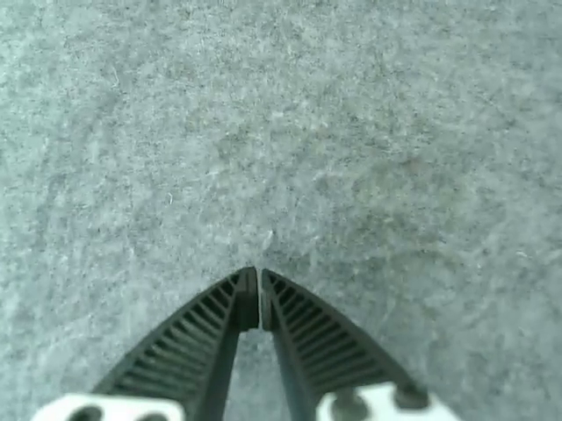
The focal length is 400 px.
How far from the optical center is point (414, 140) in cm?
18.8

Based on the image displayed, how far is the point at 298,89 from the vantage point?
0.643ft

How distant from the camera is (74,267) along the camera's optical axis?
0.163 metres

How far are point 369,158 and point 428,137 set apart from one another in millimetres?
32

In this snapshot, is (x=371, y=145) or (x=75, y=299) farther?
(x=371, y=145)

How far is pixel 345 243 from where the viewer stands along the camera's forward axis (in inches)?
6.68

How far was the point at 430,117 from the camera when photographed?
0.193 m

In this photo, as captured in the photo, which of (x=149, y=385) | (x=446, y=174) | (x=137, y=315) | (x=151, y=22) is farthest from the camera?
(x=151, y=22)

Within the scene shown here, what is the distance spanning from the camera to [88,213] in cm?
17.0

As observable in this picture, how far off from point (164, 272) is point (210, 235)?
24mm

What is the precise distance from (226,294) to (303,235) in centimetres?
6.1

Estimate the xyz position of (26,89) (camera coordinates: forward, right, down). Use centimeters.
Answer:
(19.0, -12.1, -5.9)

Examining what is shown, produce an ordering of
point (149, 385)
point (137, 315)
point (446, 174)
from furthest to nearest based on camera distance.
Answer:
point (446, 174) > point (137, 315) > point (149, 385)

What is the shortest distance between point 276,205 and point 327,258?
3.2 cm

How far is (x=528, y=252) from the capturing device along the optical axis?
17.2cm

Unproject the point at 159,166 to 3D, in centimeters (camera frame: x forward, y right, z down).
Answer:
(17.9, -5.4, -2.0)

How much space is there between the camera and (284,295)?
0.388ft

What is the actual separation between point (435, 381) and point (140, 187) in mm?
145

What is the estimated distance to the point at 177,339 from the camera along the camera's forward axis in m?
0.096

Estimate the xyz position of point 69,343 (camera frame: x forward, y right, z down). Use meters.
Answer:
(0.153, -0.080, 0.051)

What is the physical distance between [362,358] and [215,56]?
165 mm

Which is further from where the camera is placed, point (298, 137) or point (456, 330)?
point (298, 137)

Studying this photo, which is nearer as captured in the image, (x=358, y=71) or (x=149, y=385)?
(x=149, y=385)
